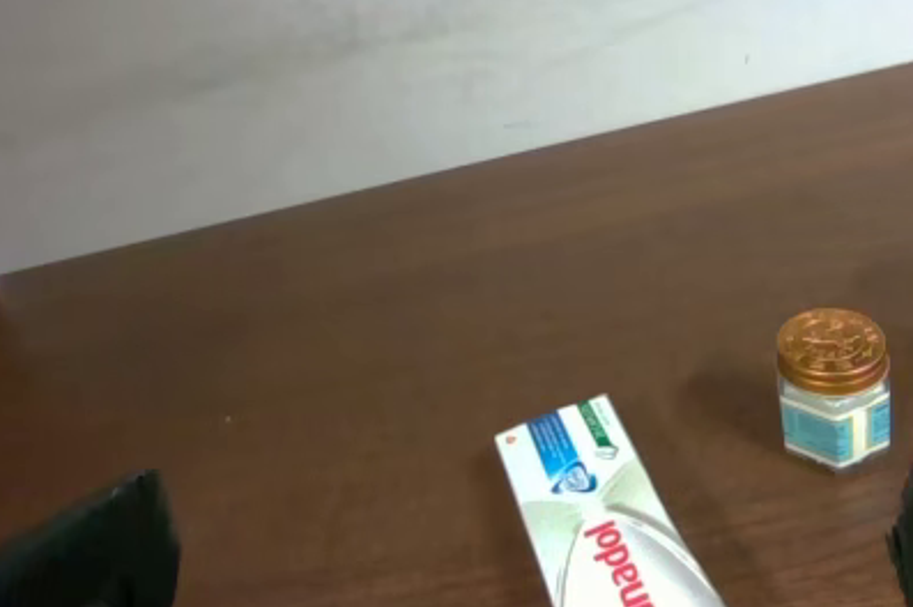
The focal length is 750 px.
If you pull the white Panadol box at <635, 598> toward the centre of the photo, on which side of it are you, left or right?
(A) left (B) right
(A) left
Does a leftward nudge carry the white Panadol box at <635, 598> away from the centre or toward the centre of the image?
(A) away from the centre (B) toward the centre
(B) toward the centre
